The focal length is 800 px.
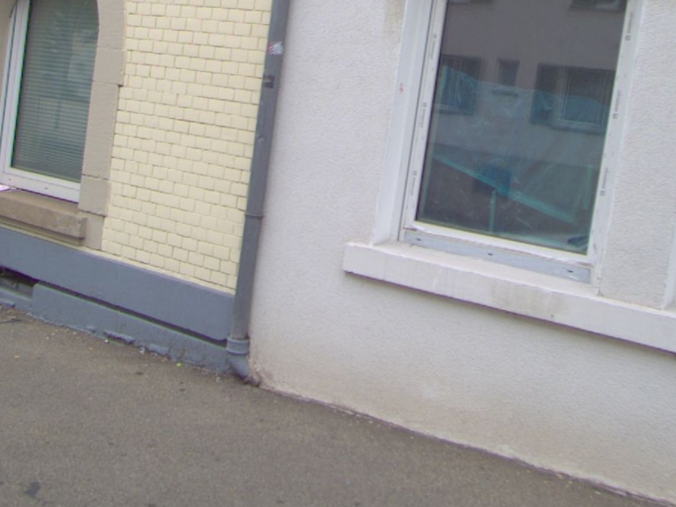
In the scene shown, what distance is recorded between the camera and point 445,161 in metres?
4.34

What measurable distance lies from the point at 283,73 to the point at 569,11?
5.27ft

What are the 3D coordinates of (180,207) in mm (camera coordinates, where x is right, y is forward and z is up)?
(-996, 5041, 284)

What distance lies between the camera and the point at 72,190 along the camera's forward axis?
5.90m

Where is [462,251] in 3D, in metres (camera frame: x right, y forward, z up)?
(0.66, 4.22, 0.01)

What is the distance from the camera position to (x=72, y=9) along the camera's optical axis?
19.5ft

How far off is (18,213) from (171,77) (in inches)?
64.3

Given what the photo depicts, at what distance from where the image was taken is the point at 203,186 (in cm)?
496

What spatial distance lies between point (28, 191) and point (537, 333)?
13.6 ft

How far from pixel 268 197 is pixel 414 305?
1102 mm

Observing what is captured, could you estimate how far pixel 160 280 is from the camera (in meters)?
5.08

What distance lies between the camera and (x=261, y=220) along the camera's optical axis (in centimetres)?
458

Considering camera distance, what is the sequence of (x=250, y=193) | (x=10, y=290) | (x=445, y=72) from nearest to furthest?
1. (x=445, y=72)
2. (x=250, y=193)
3. (x=10, y=290)

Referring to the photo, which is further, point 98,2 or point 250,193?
point 98,2

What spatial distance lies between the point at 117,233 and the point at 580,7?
10.6 feet

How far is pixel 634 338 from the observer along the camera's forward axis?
11.7 feet

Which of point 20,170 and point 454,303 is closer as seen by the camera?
point 454,303

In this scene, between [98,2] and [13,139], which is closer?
[98,2]

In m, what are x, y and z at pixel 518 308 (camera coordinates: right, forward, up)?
(0.86, 3.82, -0.25)

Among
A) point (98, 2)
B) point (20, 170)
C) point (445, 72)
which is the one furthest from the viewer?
point (20, 170)

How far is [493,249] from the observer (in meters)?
4.15

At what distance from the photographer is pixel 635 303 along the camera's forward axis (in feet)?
11.9

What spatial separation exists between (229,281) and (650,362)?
2420 millimetres
